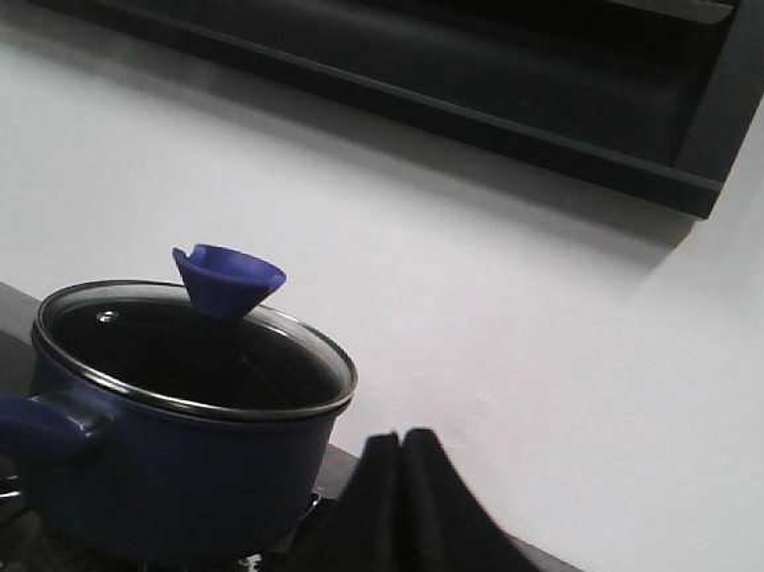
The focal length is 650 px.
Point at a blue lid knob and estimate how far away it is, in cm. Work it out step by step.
Position in the image: (228, 278)
Opposite edges: (179, 271), (269, 296)
Size in the image = sqrt((269 - 179)^2 + (296 - 271)^2) = 93 px
True size ≈ 4.9 cm
Distance from the camera = focal length * true size / size in the image = 650 * 4.9 / 93 = 34.2 cm
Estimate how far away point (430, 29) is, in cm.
52.9
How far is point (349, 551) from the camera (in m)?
0.073
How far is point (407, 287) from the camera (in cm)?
58.3
